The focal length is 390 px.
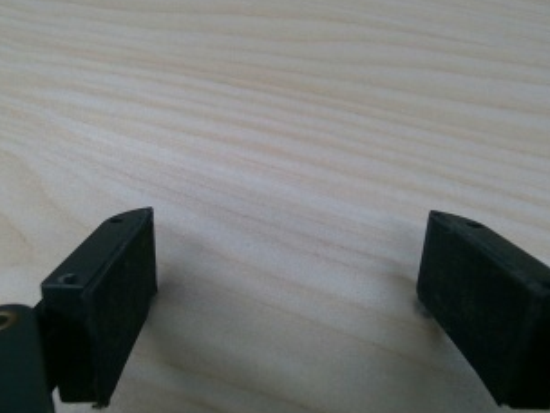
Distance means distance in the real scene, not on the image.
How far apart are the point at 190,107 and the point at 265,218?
0.165 ft

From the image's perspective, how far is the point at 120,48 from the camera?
0.149 m

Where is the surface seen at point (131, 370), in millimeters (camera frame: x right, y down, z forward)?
(-34, 39, 92)

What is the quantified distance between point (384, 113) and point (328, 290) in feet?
0.224

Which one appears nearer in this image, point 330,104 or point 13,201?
point 13,201

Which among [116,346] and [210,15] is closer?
[116,346]

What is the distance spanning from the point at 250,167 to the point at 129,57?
0.229 ft

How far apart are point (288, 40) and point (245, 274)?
9.9 cm

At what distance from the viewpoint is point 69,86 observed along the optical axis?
0.451 feet

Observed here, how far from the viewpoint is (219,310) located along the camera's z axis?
100 millimetres

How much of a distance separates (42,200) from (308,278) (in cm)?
8.2

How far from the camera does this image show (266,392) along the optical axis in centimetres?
9.2

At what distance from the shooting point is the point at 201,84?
0.464 feet

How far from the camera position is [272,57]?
151 mm

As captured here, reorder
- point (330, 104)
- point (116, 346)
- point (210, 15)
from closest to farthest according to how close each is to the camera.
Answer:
point (116, 346) → point (330, 104) → point (210, 15)

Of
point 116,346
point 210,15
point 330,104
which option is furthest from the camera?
point 210,15

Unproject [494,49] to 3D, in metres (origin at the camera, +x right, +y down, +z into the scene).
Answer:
(0.086, -0.062, 0.159)

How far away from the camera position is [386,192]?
12.2cm

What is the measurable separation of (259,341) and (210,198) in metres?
0.044

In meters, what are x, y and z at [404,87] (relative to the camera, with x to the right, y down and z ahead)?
(0.047, -0.043, 0.145)

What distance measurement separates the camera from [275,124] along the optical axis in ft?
0.438

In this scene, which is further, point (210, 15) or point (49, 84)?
point (210, 15)

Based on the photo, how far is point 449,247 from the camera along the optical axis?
0.081 metres
